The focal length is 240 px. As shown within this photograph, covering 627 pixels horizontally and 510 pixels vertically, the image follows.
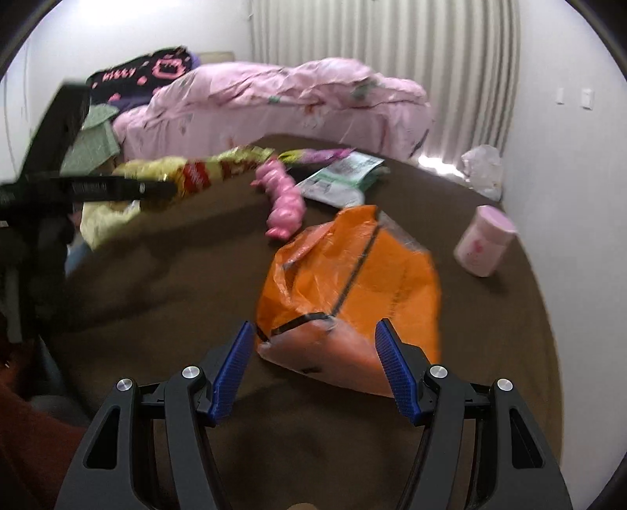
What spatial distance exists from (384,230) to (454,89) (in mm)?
2223

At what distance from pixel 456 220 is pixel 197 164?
345 mm

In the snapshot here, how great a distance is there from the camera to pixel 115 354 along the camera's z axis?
12.6 cm

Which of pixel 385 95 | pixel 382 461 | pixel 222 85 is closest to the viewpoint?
pixel 382 461

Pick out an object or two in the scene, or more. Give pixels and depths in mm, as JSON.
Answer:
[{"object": "orange bag", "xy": [353, 282], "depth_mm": 159}]

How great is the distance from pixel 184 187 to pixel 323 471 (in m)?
0.24

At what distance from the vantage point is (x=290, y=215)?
9.06 inches

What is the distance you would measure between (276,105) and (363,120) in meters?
0.24

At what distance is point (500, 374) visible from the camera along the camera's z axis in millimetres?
143

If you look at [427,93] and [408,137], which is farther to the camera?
[427,93]

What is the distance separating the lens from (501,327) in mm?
179

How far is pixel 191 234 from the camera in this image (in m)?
0.23

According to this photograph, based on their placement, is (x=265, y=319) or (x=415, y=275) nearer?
(x=265, y=319)

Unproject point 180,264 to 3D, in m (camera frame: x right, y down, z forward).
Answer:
(-0.122, 0.001, 0.197)

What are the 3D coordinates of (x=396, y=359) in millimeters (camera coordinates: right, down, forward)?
(31, 37, 84)

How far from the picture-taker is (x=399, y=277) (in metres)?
0.17

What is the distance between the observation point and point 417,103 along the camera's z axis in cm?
84.6

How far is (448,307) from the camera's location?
19.4 cm
